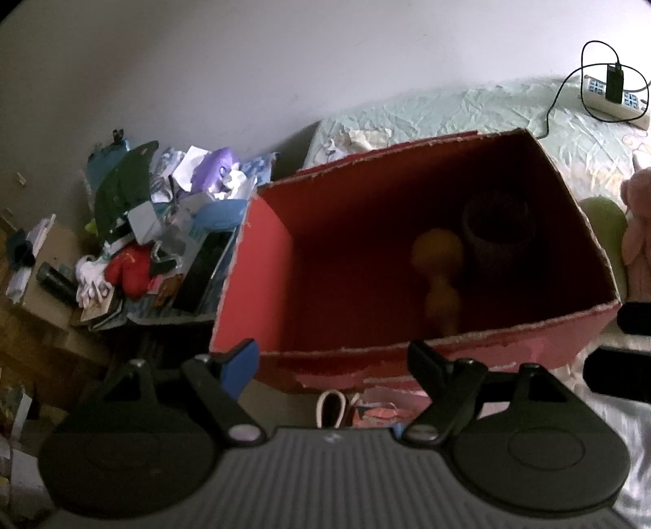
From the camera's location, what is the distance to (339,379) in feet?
0.78

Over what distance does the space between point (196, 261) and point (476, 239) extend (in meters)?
0.48

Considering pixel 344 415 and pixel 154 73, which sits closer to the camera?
pixel 344 415

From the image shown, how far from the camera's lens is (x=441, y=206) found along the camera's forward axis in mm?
314

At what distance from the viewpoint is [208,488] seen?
42 millimetres

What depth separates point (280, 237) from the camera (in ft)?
1.17

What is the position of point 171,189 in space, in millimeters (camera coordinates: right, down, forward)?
(-360, -181, 584)

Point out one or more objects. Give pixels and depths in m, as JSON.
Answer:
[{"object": "yellow toy", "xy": [440, 276], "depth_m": 0.281}, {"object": "pale green sheet", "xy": [448, 110], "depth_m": 0.505}, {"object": "dark round cup", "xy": [499, 232], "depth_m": 0.270}, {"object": "open red cardboard box", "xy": [261, 260], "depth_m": 0.313}]

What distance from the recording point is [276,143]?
740 mm

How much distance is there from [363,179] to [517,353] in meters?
0.22

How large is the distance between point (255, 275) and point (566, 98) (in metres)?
0.68

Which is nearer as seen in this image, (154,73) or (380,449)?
(380,449)

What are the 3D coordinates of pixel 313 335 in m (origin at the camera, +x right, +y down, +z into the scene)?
(-0.024, 0.072, 0.337)

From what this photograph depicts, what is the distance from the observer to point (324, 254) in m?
0.39

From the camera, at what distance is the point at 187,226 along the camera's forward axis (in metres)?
0.54

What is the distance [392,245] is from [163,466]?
0.34 m

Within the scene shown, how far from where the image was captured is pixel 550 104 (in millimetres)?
416

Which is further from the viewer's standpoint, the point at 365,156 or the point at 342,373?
the point at 365,156
